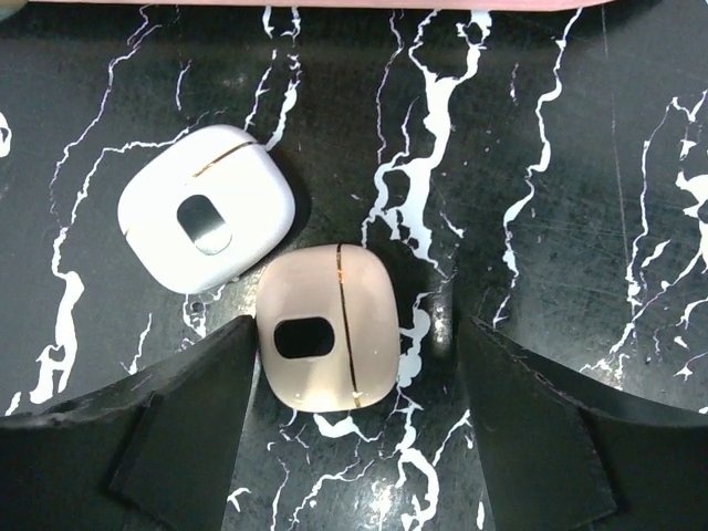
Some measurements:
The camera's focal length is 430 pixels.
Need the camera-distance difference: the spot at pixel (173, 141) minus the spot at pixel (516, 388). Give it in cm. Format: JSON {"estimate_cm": 6.1}
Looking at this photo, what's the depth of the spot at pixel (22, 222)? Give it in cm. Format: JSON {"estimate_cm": 15.9}
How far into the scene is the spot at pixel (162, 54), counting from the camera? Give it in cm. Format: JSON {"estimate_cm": 15.3}
